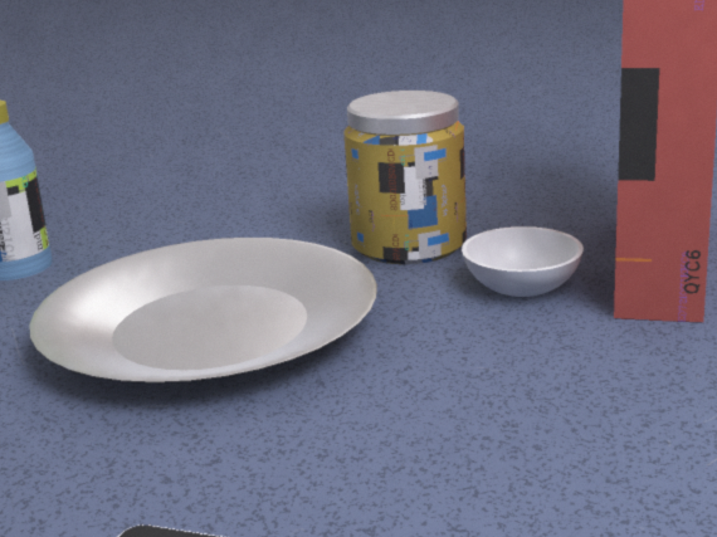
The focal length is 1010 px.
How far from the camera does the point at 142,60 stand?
1575mm

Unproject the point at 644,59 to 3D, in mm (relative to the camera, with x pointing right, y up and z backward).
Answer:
(165, 120, -574)

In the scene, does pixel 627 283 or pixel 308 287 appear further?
pixel 308 287

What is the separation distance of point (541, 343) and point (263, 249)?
0.752ft

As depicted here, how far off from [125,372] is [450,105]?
0.30 meters

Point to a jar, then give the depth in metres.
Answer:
(405,176), 0.715 metres

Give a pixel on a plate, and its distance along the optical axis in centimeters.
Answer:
[203,310], 68.6 centimeters

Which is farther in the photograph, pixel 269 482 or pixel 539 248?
pixel 539 248

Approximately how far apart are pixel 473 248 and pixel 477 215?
132 millimetres

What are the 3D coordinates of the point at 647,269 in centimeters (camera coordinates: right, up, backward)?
(17.9, -0.1, -62.3)

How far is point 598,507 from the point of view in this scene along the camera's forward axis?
46.4cm

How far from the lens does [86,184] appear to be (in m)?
0.98

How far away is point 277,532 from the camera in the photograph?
46.5 centimetres

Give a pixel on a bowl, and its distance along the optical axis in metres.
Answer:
[522, 255], 0.721 metres

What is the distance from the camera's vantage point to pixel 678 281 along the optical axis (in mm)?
620

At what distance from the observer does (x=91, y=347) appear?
2.074 ft

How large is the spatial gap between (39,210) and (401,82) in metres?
0.66

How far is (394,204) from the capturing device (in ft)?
2.38

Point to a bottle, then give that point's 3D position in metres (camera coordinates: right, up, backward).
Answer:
(1, 195), at (-0.257, 0.053, -0.744)

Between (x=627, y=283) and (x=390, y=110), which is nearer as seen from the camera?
(x=627, y=283)

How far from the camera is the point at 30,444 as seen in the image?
55.0 centimetres
